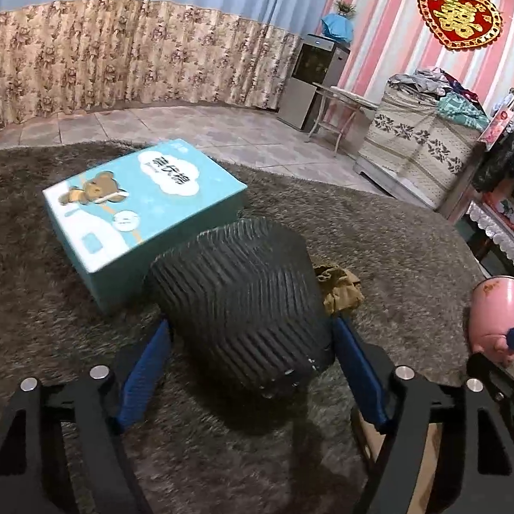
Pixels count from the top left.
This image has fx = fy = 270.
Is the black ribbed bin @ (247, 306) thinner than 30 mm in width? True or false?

False

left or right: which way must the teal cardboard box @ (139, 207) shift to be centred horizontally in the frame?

Right

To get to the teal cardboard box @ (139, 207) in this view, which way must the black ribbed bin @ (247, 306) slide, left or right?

Left

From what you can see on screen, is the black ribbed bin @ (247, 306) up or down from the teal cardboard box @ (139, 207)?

Down

